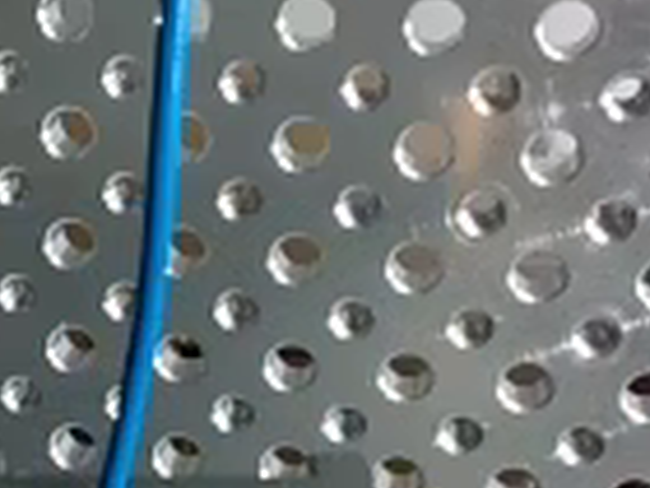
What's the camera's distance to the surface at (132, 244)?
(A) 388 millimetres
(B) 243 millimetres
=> (B) 243 millimetres
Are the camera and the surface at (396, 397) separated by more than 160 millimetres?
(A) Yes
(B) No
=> (A) Yes
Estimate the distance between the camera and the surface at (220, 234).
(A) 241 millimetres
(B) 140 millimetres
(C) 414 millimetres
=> (A) 241 millimetres
